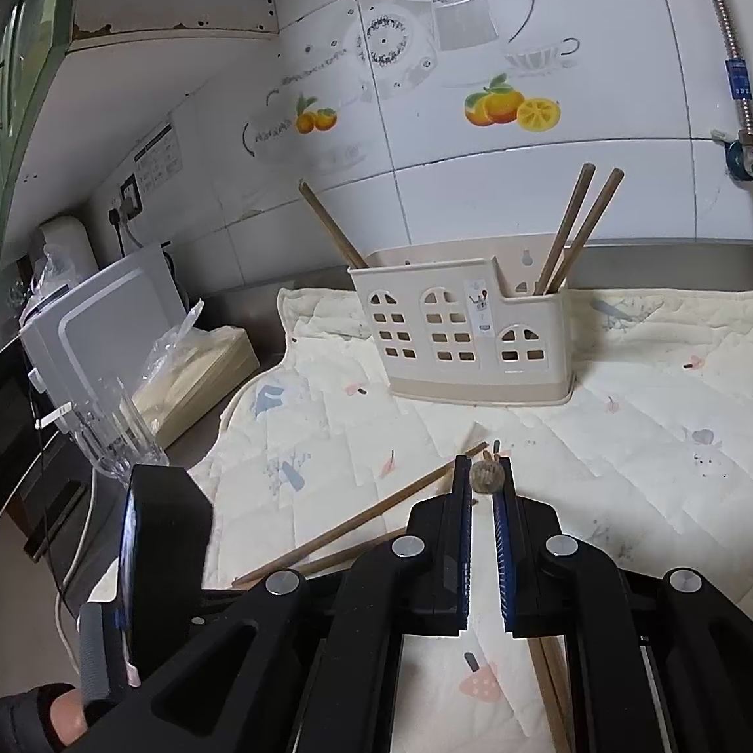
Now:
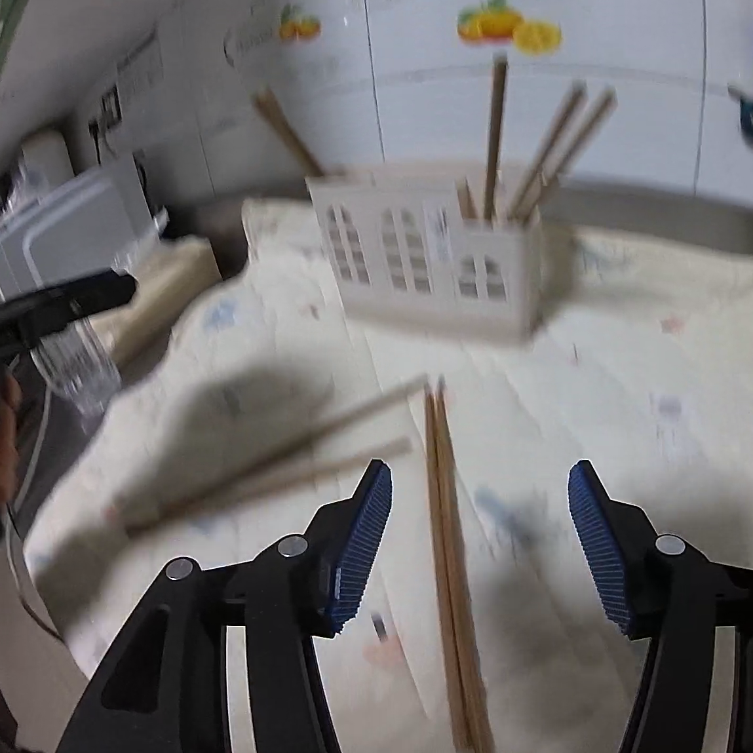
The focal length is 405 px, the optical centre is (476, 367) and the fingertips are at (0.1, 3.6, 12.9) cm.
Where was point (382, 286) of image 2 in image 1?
[428, 361]
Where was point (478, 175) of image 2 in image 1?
[506, 251]
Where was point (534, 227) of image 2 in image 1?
[562, 292]
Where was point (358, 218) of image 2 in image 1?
[401, 300]
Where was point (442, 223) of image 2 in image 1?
[482, 298]
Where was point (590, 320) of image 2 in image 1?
[620, 370]
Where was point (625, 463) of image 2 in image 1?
[670, 488]
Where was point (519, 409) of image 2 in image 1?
[569, 456]
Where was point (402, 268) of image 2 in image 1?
[447, 344]
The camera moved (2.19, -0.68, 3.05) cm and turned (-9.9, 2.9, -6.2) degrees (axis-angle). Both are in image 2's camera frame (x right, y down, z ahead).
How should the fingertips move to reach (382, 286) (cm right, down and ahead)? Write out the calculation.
Same point in image 1: (428, 361)
Lens distortion: too large to triangulate
Estimated depth ≈ 33.8 cm
Right of the camera ≈ -8.1 cm
Down from the camera ≈ -7.0 cm
From the fingertips = (right, down, depth) − fingertips = (-8.1, -7.0, 33.8) − (0.1, 3.6, 12.9) = (-8.2, -10.6, 20.9) cm
Between the fingers? no
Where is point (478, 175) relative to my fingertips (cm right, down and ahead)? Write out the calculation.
Same point in image 1: (506, 251)
Lens distortion: significant, but it mostly cancels in the depth
Without the rotation = (506, 251) rotated by (9.9, -2.9, 6.2) degrees = (504, 174)
Parallax in x = 504 − 478 = 26 px
Pixels from centre = 504 − 476 = 28 px
Depth = (focal length × move right − pixels from centre × move ahead) / parallax = (405 × 2.19 − 28 × 3.05) / 26 = (886.95 − 85.4) / 26 = 801.55 / 26 = 30.8 cm
Right of the camera ≈ 0.2 cm
Down from the camera ≈ -15.8 cm
From the fingertips = (right, down, depth) − fingertips = (0.2, -15.8, 30.8) − (0.1, 3.6, 12.9) = (0.1, -19.4, 17.9) cm
Between the fingers? no
